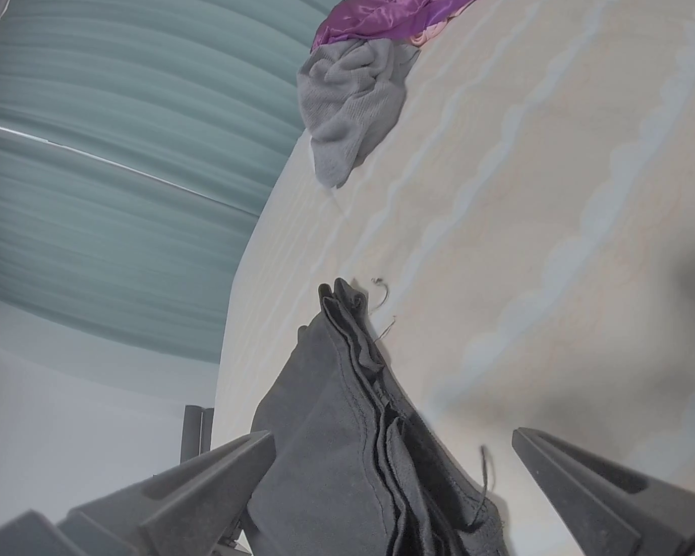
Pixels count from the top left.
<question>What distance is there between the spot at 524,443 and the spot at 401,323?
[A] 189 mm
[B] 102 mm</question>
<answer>[B] 102 mm</answer>
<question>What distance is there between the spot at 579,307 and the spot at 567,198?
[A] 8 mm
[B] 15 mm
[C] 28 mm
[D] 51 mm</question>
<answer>[D] 51 mm</answer>
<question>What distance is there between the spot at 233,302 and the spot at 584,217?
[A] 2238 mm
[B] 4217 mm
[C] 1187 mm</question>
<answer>[C] 1187 mm</answer>
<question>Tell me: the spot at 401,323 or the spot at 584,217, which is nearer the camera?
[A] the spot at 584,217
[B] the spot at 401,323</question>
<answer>[A] the spot at 584,217</answer>
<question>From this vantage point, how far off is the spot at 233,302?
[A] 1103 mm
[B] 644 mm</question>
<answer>[A] 1103 mm</answer>
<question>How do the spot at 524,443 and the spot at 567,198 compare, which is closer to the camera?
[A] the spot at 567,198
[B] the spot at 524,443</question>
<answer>[B] the spot at 524,443</answer>
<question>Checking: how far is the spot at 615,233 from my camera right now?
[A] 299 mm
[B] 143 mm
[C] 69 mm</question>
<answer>[C] 69 mm</answer>
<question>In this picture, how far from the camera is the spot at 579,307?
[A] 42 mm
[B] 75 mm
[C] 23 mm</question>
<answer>[B] 75 mm</answer>
